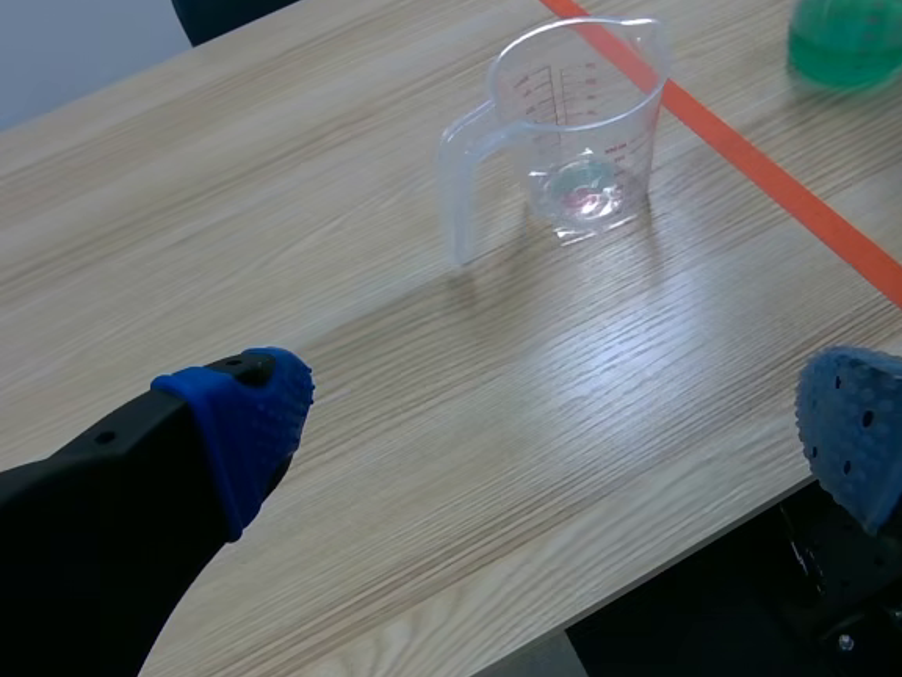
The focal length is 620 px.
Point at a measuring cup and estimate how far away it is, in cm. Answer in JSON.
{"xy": [592, 170], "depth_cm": 32.1}
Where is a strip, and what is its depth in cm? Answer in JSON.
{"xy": [888, 276], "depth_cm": 31.3}
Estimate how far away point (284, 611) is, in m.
0.28
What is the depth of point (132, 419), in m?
0.08
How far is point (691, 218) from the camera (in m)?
0.36
